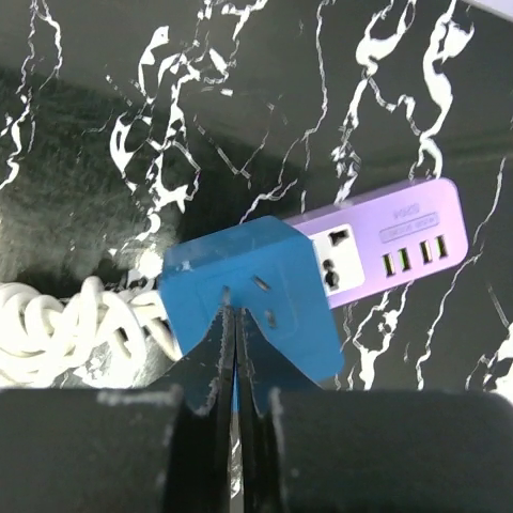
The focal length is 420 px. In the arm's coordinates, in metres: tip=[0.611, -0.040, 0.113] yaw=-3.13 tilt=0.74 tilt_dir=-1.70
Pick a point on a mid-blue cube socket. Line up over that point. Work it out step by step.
Mid-blue cube socket: pixel (262, 259)
Spot straight below the gripper: (234, 315)
Gap right in the image ≈ 0.011 m
Gap up in the image ≈ 0.019 m
Image right, in the arm's axes = (cos(yaw), sin(yaw)) = (cos(-3.13), sin(-3.13)) = (-1.000, -0.012)
Image up, in the arm's axes = (-sin(yaw), cos(yaw)) = (0.012, -1.000)
Move = gap right × image right + gap up × image up = 0.011 × (-1.000, -0.012) + 0.019 × (0.012, -1.000) = (-0.011, -0.019) m
Target = tip + move = (0.611, -0.040) + (-0.011, -0.019) = (0.600, -0.059) m
Distance to move = √((-0.011)² + (-0.019)²) = 0.022 m
Lined up before moving (within 0.02 m)? 0.022 ≥ 0.02, so no
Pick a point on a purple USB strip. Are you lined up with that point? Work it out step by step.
Purple USB strip: pixel (398, 234)
Spot straight below the gripper: (234, 315)
Gap right in the image ≈ 0.094 m
Gap up in the image ≈ 0.023 m
Image right, in the arm's axes = (cos(yaw), sin(yaw)) = (cos(-3.13), sin(-3.13)) = (-1.000, -0.012)
Image up, in the arm's axes = (-sin(yaw), cos(yaw)) = (0.012, -1.000)
Move = gap right × image right + gap up × image up = 0.094 × (-1.000, -0.012) + 0.023 × (0.012, -1.000) = (-0.094, -0.024) m
Target = tip + move = (0.611, -0.040) + (-0.094, -0.024) = (0.517, -0.064) m
Distance to move = √((-0.094)² + (-0.024)²) = 0.097 m
Lined up (within 0.02 m)? 0.097 ≥ 0.02, so no
